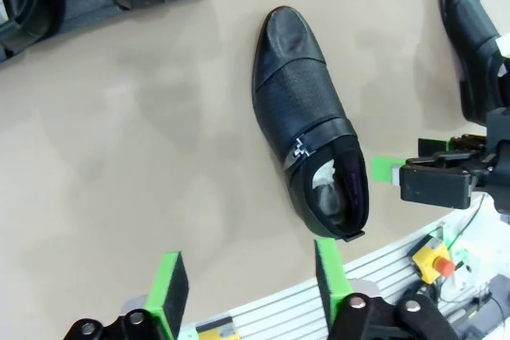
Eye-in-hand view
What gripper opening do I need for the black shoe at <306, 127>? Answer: Roughly 3.5 in
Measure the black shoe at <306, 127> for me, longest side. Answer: Roughly 10.3 in
